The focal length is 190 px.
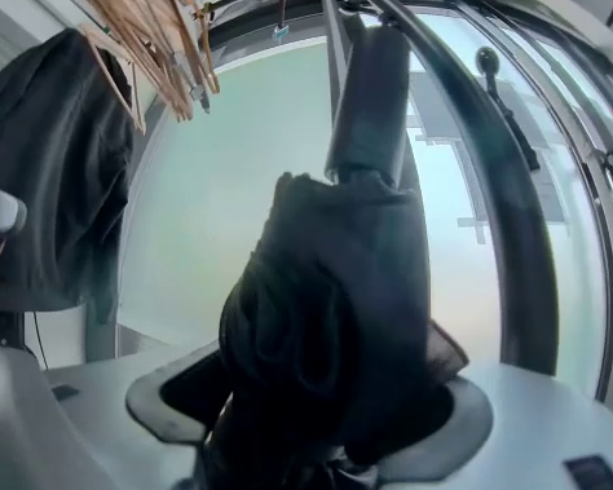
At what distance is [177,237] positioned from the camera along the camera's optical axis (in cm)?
53.1

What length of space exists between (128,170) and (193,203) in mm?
228

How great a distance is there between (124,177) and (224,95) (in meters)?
0.556

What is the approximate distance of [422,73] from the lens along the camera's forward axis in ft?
1.416

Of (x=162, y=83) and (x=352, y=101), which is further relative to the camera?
(x=162, y=83)

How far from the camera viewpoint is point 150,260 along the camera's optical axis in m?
0.544

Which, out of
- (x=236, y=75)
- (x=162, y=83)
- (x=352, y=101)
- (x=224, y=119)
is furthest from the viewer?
(x=236, y=75)

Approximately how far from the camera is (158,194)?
0.614 metres

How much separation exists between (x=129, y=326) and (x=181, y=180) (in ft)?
1.808

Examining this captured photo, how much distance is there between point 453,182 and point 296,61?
2.535ft

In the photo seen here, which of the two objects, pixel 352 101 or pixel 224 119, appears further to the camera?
pixel 224 119

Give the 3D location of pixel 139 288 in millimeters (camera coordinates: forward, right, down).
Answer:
(533, -566, 155)

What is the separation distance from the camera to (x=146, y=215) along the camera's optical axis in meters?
0.606

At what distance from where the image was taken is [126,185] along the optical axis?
1.418 ft

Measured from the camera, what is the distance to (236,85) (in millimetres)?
678

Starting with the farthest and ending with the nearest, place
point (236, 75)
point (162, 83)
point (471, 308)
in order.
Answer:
point (236, 75)
point (162, 83)
point (471, 308)

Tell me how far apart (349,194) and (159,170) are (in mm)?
894

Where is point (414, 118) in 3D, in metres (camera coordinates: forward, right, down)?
(0.405, 0.276, -0.320)

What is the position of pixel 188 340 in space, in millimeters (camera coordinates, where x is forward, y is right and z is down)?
(445, -313, 258)

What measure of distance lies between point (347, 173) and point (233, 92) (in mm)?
907

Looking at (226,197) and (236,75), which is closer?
(226,197)

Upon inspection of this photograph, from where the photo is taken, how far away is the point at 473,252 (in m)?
0.312

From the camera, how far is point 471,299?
0.296 meters
